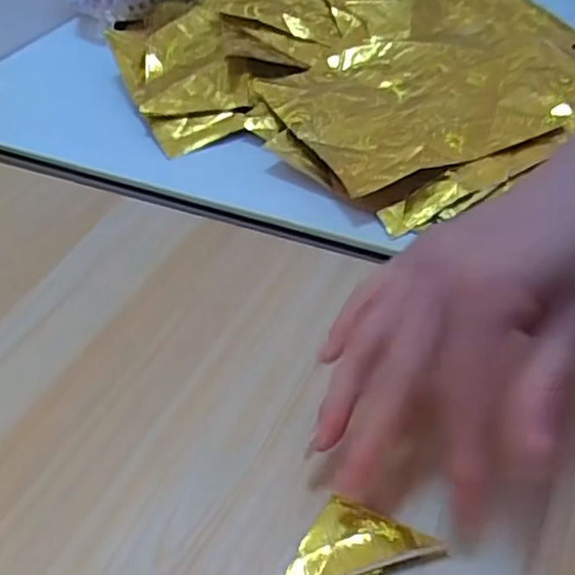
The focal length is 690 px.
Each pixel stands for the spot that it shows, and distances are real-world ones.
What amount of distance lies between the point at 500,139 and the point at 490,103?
1.20 inches

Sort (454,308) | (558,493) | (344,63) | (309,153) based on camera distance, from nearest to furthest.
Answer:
(454,308), (558,493), (309,153), (344,63)

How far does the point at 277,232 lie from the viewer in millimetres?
382

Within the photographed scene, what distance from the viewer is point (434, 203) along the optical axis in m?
0.369

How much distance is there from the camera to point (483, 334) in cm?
22.3

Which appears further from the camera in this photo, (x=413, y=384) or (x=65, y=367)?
(x=65, y=367)

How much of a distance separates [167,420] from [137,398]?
0.79 inches

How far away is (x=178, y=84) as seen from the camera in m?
0.461

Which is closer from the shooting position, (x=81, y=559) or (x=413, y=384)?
(x=413, y=384)

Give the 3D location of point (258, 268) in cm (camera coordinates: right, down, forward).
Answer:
(-1.6, -1.0, 36.7)

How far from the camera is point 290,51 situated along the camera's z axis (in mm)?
479

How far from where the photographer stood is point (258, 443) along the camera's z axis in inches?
11.29

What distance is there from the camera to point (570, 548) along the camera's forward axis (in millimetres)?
245

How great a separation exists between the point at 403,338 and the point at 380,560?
7.9 centimetres

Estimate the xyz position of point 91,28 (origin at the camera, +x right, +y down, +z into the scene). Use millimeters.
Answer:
(-163, -216, 578)

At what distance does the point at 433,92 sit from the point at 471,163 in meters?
0.061

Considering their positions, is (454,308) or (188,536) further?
(188,536)

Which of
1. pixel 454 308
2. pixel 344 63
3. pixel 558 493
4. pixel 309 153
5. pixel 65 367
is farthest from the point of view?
pixel 344 63

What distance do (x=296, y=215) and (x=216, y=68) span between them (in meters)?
0.146

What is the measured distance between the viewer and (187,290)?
360mm

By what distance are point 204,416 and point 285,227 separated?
125mm

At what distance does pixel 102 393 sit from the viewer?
0.315 metres

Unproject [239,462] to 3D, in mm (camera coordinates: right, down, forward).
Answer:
(-20, 71, 281)
